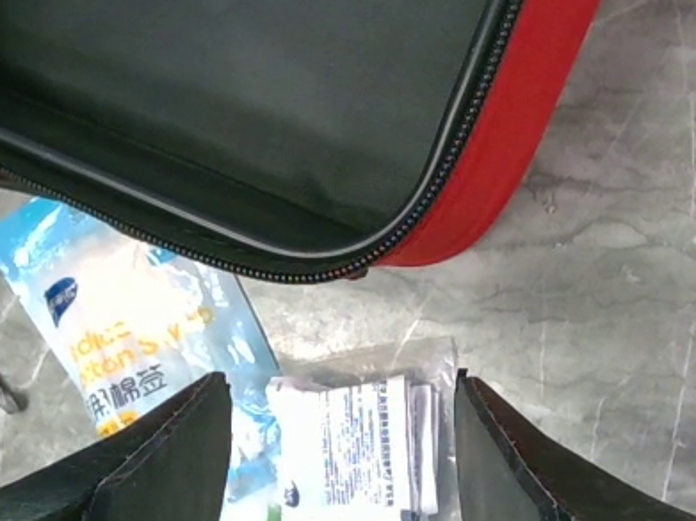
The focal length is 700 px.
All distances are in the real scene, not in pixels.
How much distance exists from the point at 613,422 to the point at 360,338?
8.8 cm

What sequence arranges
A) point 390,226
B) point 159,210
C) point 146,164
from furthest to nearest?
point 146,164 > point 159,210 > point 390,226

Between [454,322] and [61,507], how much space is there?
0.561 ft

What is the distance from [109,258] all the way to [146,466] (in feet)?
0.640

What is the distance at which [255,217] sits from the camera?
0.626 feet

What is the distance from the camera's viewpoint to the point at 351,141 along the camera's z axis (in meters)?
0.240

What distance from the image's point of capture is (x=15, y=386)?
31.1cm

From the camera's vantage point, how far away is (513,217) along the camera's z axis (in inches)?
8.82

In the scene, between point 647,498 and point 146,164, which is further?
point 146,164

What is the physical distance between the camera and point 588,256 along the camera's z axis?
0.707ft

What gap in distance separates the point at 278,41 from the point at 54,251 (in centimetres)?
12.4

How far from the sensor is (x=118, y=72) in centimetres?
27.7

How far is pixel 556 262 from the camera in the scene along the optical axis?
0.219 m

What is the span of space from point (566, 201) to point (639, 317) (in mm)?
42

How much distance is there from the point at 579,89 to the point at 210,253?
4.92 inches

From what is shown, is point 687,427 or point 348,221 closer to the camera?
point 687,427

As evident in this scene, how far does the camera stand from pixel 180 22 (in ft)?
0.868

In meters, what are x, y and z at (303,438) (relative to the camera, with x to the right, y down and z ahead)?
(-0.015, 0.060, 0.235)

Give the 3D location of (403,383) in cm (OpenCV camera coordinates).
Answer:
(1.8, 4.1, 22.9)

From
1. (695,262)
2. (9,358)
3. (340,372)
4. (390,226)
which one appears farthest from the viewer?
(9,358)

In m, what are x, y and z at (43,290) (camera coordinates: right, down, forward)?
(-0.123, 0.012, 0.285)

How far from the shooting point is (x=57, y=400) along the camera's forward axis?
0.302 meters

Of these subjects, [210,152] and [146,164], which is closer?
[146,164]
